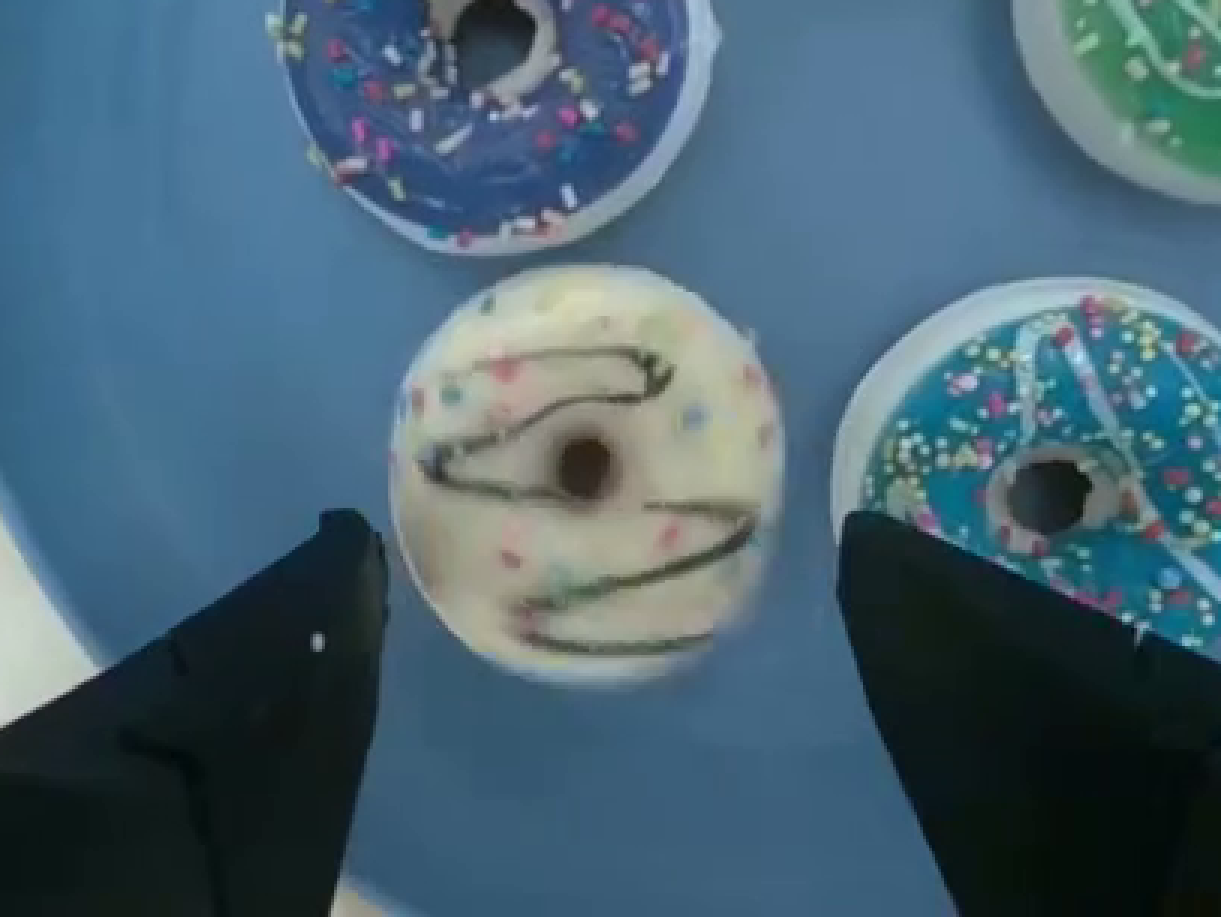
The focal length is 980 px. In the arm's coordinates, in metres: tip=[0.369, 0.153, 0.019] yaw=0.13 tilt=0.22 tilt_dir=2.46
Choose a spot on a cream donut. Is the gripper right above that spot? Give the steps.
Cream donut: at (581, 464)
Spot straight below the gripper: (617, 535)
Offset right in the image ≈ -0.005 m
Offset up in the image ≈ 0.008 m
Image right, in the arm's axes = (cos(yaw), sin(yaw)) = (cos(0.13), sin(0.13)) = (0.992, 0.130)
Image up, in the arm's axes = (-sin(yaw), cos(yaw)) = (-0.130, 0.992)
Move = offset right × image right + offset up × image up = -0.005 × (0.992, 0.130) + 0.008 × (-0.130, 0.992) = (-0.006, 0.007) m
Goal = tip + move = (0.369, 0.153) + (-0.006, 0.007) = (0.363, 0.160) m
Length of the move = √((-0.006)² + 0.007²) = 0.009 m
Lined up (within 0.02 m)? 0.009 < 0.02, so yes
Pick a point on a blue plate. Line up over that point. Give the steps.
Blue plate: at (100, 287)
Spot straight below the gripper: (617, 535)
Offset right in the image ≈ -0.063 m
Offset up in the image ≈ 0.027 m
Image right, in the arm's axes = (cos(yaw), sin(yaw)) = (cos(0.13), sin(0.13)) = (0.992, 0.130)
Image up, in the arm's axes = (-sin(yaw), cos(yaw)) = (-0.130, 0.992)
Move = offset right × image right + offset up × image up = -0.063 × (0.992, 0.130) + 0.027 × (-0.130, 0.992) = (-0.066, 0.019) m
Goal = tip + move = (0.369, 0.153) + (-0.066, 0.019) = (0.303, 0.172) m
Length of the move = √((-0.066)² + 0.019²) = 0.069 m
Already lined up (within 0.02 m)? 0.069 ≥ 0.02, so no
